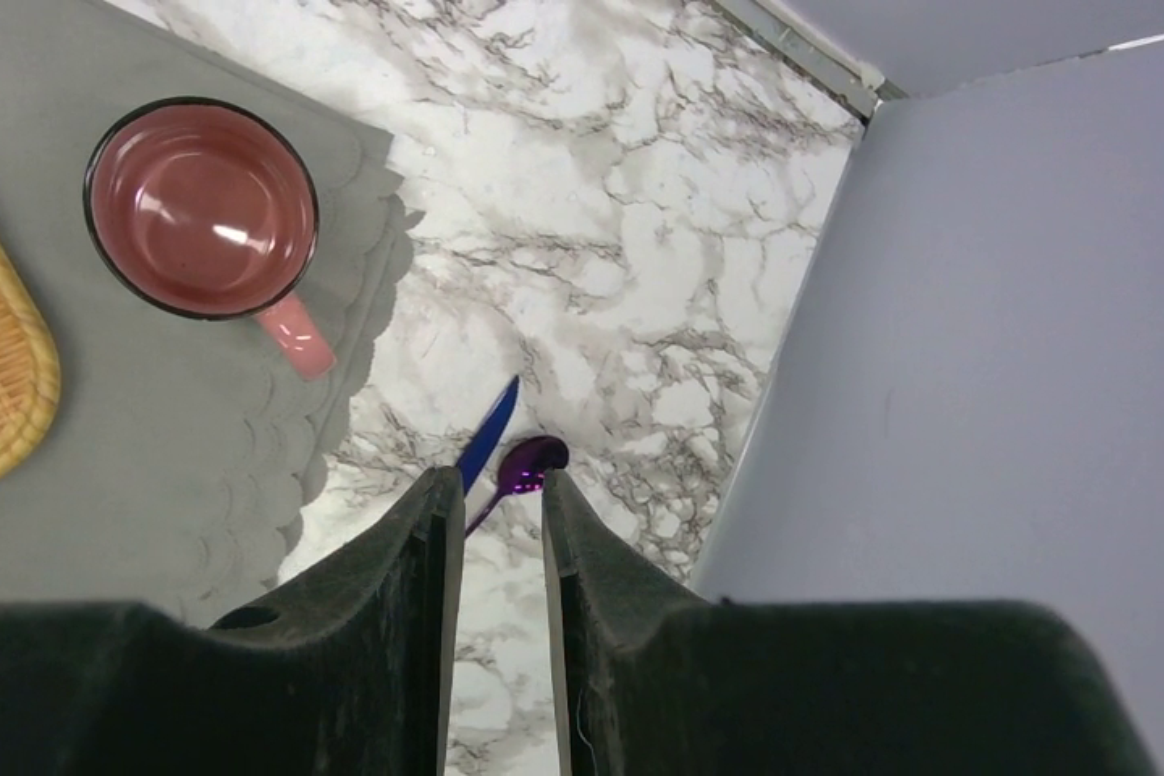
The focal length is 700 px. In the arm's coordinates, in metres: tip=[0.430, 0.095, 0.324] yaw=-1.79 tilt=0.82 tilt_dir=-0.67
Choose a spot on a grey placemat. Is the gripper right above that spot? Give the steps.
Grey placemat: pixel (143, 510)
Going straight down, the gripper lands at: (306, 356)
Error right in the image ≈ -0.095 m
Error up in the image ≈ -0.082 m
Image right, in the arm's axes = (cos(yaw), sin(yaw)) = (cos(-1.79), sin(-1.79)) = (-0.217, -0.976)
Image up, in the arm's axes = (-sin(yaw), cos(yaw)) = (0.976, -0.217)
Move = error right * image right + error up * image up = -0.095 * (-0.217, -0.976) + (-0.082) * (0.976, -0.217) = (-0.059, 0.111) m
Goal = tip + move = (0.430, 0.095) + (-0.059, 0.111) = (0.371, 0.206) m
Distance to move = sqrt((-0.059)^2 + 0.111^2) = 0.126 m
Lined up (within 0.02 m)? 0.126 >= 0.02, so no
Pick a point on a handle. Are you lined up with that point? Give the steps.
Handle: pixel (286, 319)
Going straight down, the gripper lands at: (306, 356)
Error right in the image ≈ -0.021 m
Error up in the image ≈ 0.027 m
Image right, in the arm's axes = (cos(yaw), sin(yaw)) = (cos(-1.79), sin(-1.79)) = (-0.217, -0.976)
Image up, in the arm's axes = (-sin(yaw), cos(yaw)) = (0.976, -0.217)
Move = error right * image right + error up * image up = -0.021 * (-0.217, -0.976) + 0.027 * (0.976, -0.217) = (0.031, 0.015) m
Goal = tip + move = (0.430, 0.095) + (0.031, 0.015) = (0.461, 0.110) m
Distance to move = sqrt(0.031^2 + 0.015^2) = 0.034 m
Lined up (within 0.02 m)? 0.034 >= 0.02, so no
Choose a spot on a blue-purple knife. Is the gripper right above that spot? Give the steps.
Blue-purple knife: pixel (485, 437)
Going straight down, the gripper lands at: (306, 356)
Error right in the image ≈ 0.115 m
Error up in the image ≈ -0.061 m
Image right, in the arm's axes = (cos(yaw), sin(yaw)) = (cos(-1.79), sin(-1.79)) = (-0.217, -0.976)
Image up, in the arm's axes = (-sin(yaw), cos(yaw)) = (0.976, -0.217)
Move = error right * image right + error up * image up = 0.115 * (-0.217, -0.976) + (-0.061) * (0.976, -0.217) = (-0.084, -0.099) m
Goal = tip + move = (0.430, 0.095) + (-0.084, -0.099) = (0.346, -0.004) m
Distance to move = sqrt((-0.084)^2 + (-0.099)^2) = 0.130 m
Lined up (within 0.02 m)? 0.130 >= 0.02, so no
